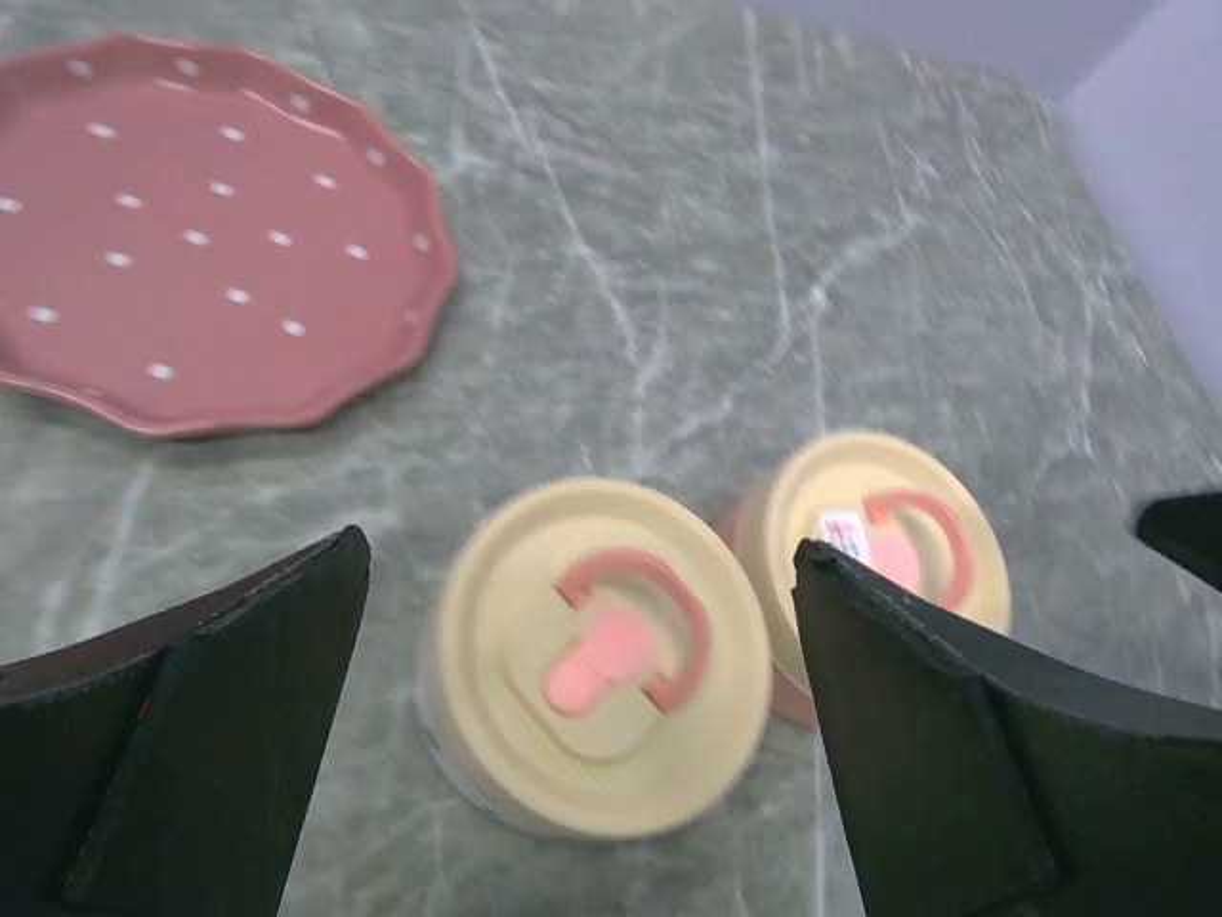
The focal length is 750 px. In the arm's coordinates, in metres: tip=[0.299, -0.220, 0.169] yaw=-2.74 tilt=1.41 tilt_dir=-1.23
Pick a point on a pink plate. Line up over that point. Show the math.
Pink plate: pixel (226, 249)
Where the gripper would land: (465, 661)
Gap right in the image: about -0.110 m
Gap up in the image: about 0.169 m
Image right, in the arm's axes = (cos(yaw), sin(yaw)) = (cos(-2.74), sin(-2.74)) = (-0.920, -0.391)
Image up, in the arm's axes = (-sin(yaw), cos(yaw)) = (0.391, -0.920)
Move = gap right * image right + gap up * image up = -0.110 * (-0.920, -0.391) + 0.169 * (0.391, -0.920) = (0.167, -0.112) m
New position = tip + move = (0.299, -0.220) + (0.167, -0.112) = (0.466, -0.332) m
Length of the move = sqrt(0.167^2 + (-0.112)^2) = 0.201 m
Lined up before moving (within 0.02 m)? 0.201 >= 0.02, so no
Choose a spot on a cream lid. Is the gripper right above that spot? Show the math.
Cream lid: pixel (604, 669)
Where the gripper would land: (465, 661)
Gap right in the image: about 0.043 m
Gap up in the image: about 0.001 m
Image right, in the arm's axes = (cos(yaw), sin(yaw)) = (cos(-2.74), sin(-2.74)) = (-0.920, -0.391)
Image up, in the arm's axes = (-sin(yaw), cos(yaw)) = (0.391, -0.920)
Move = gap right * image right + gap up * image up = 0.043 * (-0.920, -0.391) + 0.001 * (0.391, -0.920) = (-0.039, -0.018) m
New position = tip + move = (0.299, -0.220) + (-0.039, -0.018) = (0.260, -0.238) m
Length of the move = sqrt((-0.039)^2 + (-0.018)^2) = 0.043 m
Lined up (within 0.02 m)? 0.043 >= 0.02, so no
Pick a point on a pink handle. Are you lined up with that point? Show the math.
Pink handle: pixel (613, 562)
Where the gripper would land: (465, 661)
Gap right in the image: about 0.040 m
Gap up in the image: about 0.032 m
Image right, in the arm's axes = (cos(yaw), sin(yaw)) = (cos(-2.74), sin(-2.74)) = (-0.920, -0.391)
Image up, in the arm's axes = (-sin(yaw), cos(yaw)) = (0.391, -0.920)
Move = gap right * image right + gap up * image up = 0.040 * (-0.920, -0.391) + 0.032 * (0.391, -0.920) = (-0.024, -0.045) m
New position = tip + move = (0.299, -0.220) + (-0.024, -0.045) = (0.275, -0.265) m
Length of the move = sqrt((-0.024)^2 + (-0.045)^2) = 0.051 m
Lined up (within 0.02 m)? 0.051 >= 0.02, so no
